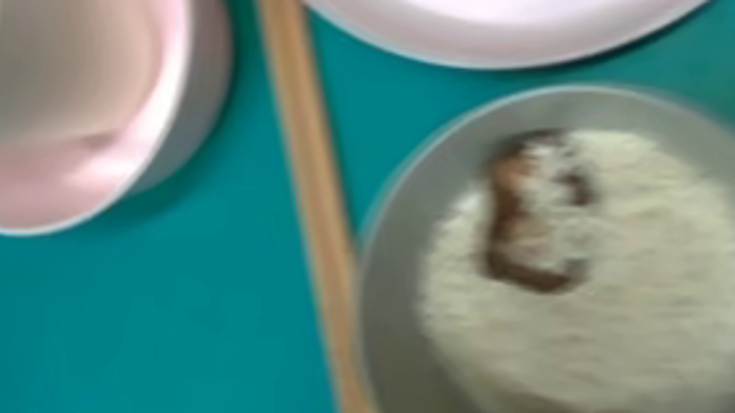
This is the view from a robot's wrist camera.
The scene depth at the spot at pixel column 268, row 171 is 28.4 centimeters.
Comparing the spot at pixel column 108, row 354 with the spot at pixel column 58, row 111, the object at greater depth is the spot at pixel column 108, row 354.
The spot at pixel column 362, row 176 appears at a camera distance of 27.4 centimeters.
The spot at pixel column 487, row 32 has a depth from the camera of 24.6 centimeters.
The estimated depth of the spot at pixel column 678, row 301 from the camera is 23.2 centimeters.
From the viewpoint of this photo, the spot at pixel column 717, row 82 is 23.8 centimeters away.
The distance from the spot at pixel column 268, row 171 to the spot at pixel column 717, row 82 is 14.4 centimeters.
